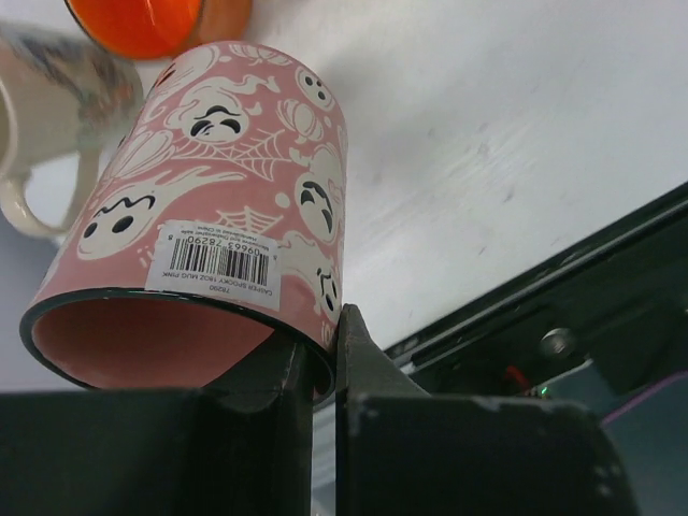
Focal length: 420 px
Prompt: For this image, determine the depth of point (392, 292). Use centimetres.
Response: 37.8

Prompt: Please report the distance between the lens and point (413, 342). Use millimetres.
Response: 396

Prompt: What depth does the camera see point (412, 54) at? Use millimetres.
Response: 297

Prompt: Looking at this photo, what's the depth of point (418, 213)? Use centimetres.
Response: 34.5

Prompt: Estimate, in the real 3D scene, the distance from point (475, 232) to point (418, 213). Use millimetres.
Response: 49

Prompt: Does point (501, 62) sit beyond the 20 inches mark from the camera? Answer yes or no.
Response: no

